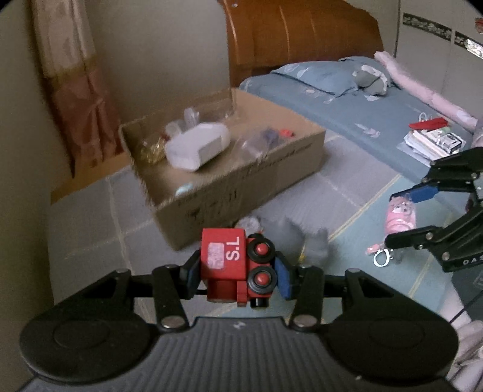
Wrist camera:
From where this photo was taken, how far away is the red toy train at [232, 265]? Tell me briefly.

Depth: 13.3 centimetres.

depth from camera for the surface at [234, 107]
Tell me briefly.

The camera is 45.1 centimetres from the surface at [234, 107].

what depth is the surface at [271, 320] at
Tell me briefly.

I'd say 6.0 centimetres.

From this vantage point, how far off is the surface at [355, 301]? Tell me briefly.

It's about 6.6 centimetres away.

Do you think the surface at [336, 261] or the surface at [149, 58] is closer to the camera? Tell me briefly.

The closer one is the surface at [336, 261].

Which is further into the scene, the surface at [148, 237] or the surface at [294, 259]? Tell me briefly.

The surface at [148, 237] is farther.

